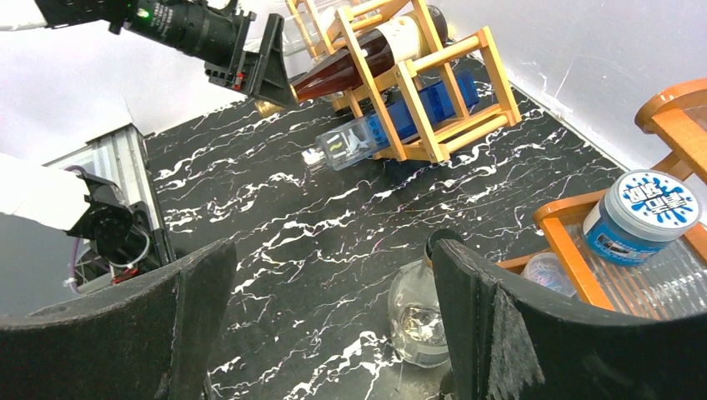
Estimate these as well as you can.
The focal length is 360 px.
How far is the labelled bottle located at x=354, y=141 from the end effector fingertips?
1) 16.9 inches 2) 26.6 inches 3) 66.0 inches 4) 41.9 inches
1
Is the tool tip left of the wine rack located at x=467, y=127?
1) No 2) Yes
2
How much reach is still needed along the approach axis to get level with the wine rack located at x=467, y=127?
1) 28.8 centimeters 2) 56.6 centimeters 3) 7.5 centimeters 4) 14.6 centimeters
1
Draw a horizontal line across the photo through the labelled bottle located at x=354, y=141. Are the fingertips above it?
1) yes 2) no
2
